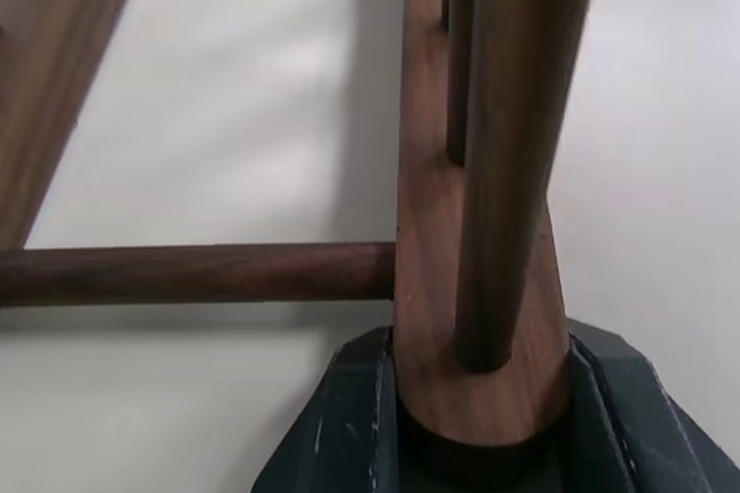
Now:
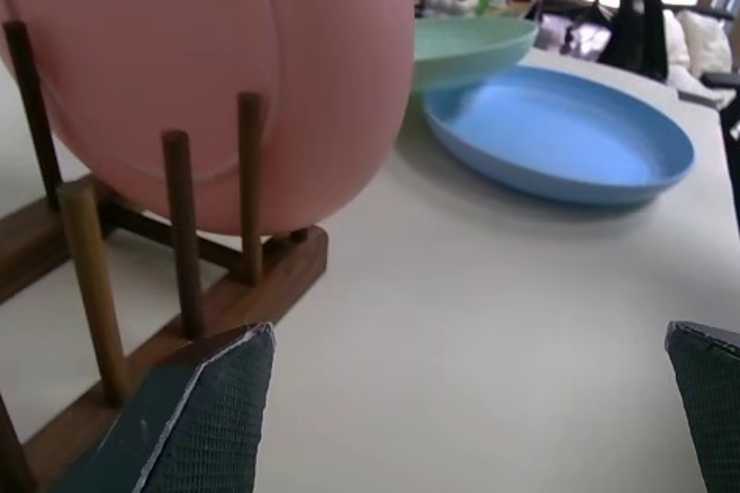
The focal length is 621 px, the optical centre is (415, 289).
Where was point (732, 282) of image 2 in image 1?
out of view
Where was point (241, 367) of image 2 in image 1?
on the gripper
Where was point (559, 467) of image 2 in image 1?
out of view
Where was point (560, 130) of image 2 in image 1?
out of view
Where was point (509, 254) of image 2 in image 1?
out of view
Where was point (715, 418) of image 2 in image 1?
on the gripper
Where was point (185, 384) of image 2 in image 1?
on the gripper
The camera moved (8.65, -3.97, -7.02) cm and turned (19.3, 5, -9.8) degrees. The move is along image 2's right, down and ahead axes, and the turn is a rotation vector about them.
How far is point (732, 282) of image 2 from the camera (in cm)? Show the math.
Same point in image 1: out of view, so can't triangulate
Depth ≈ 36.2 cm
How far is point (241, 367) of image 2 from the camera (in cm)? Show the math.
Same point in image 1: it moves with the camera, so can't triangulate
Depth ≈ 8.9 cm
